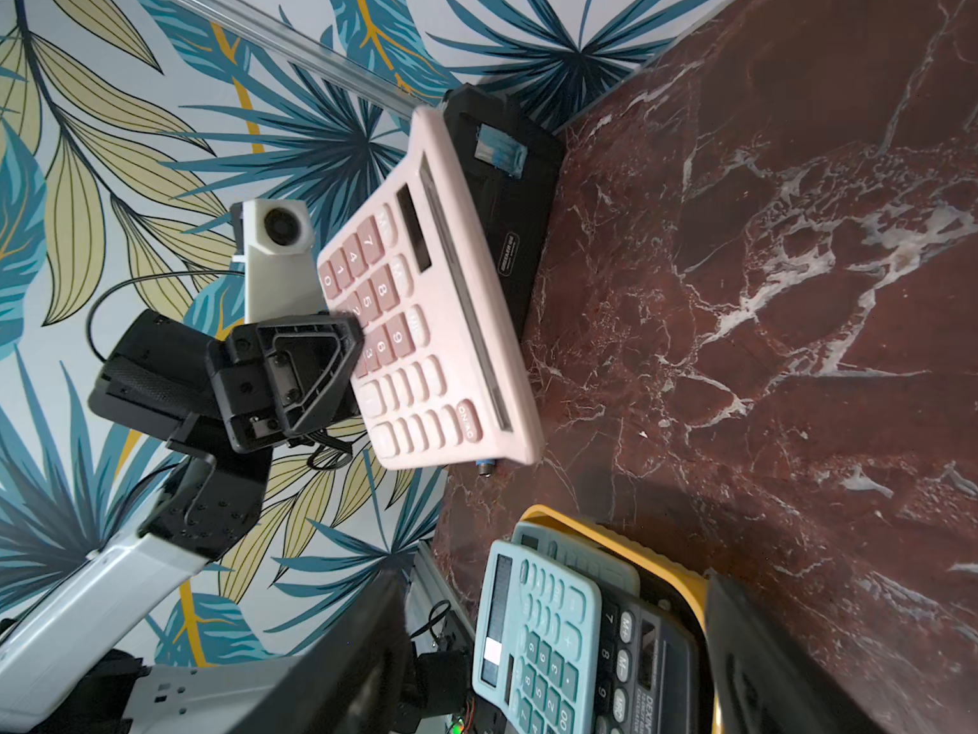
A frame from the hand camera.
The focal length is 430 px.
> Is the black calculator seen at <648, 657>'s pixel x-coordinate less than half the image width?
no
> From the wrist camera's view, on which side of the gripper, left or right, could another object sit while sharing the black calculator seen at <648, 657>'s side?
right
